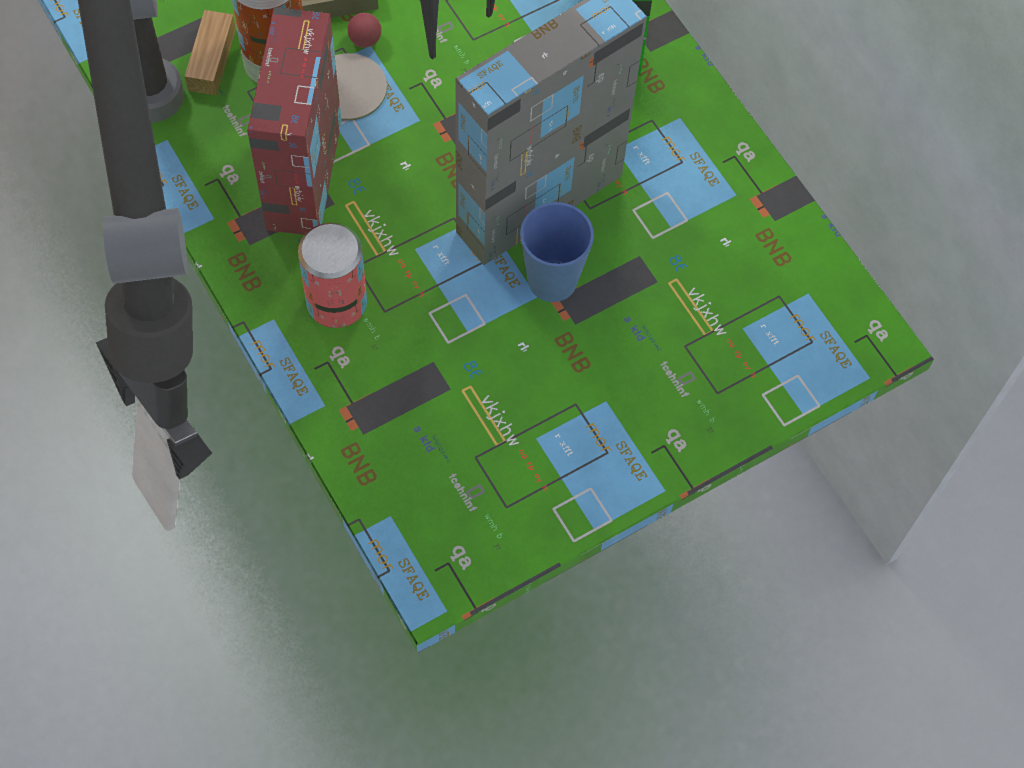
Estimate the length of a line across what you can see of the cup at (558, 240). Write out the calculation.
True size ≈ 10.8 cm
Edges: (552, 202), (567, 297)
Size in the image = sqrt((567 - 552)^2 + (297 - 202)^2) = 96 px
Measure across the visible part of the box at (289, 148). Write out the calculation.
True size ≈ 25.2 cm
Edges: (274, 230), (315, 12)
Size in the image = sqrt((315 - 274)^2 + (230 - 12)^2) = 222 px
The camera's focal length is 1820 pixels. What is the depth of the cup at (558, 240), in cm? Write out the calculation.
Distance from the camera = focal length * true size / size in the image = 1820 * 10.8 / 96 = 204.8 cm
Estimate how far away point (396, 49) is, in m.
2.126
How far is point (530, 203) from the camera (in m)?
1.959
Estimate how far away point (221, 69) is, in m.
2.095
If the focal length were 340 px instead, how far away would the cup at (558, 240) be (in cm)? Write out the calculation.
Distance from the camera = focal length * true size / size in the image = 340 * 10.8 / 96 = 38.3 cm
